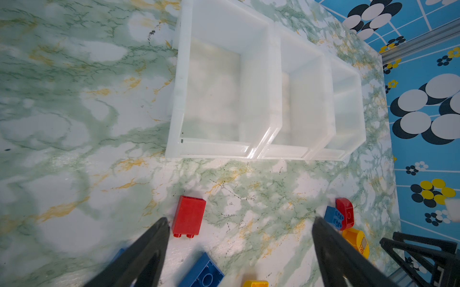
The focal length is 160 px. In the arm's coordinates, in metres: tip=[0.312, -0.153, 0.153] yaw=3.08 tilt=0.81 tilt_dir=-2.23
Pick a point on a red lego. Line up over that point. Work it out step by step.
Red lego: pixel (188, 215)
Spot straight below the gripper: (183, 191)
Offset right in the image ≈ 0.006 m
Offset up in the image ≈ -0.026 m
Image right, in the arm's axes = (cos(yaw), sin(yaw)) = (cos(3.08), sin(3.08)) = (-0.998, 0.062)
Image up, in the arm's axes = (-sin(yaw), cos(yaw)) = (-0.062, -0.998)
Move = offset right × image right + offset up × image up = 0.006 × (-0.998, 0.062) + (-0.026) × (-0.062, -0.998) = (-0.004, 0.026) m
Goal = tip + move = (0.312, -0.153) + (-0.004, 0.026) = (0.308, -0.127) m
Length of the move = √((-0.004)² + 0.026²) = 0.026 m
Lined up before the move (within 0.02 m)? 0.026 ≥ 0.02, so no
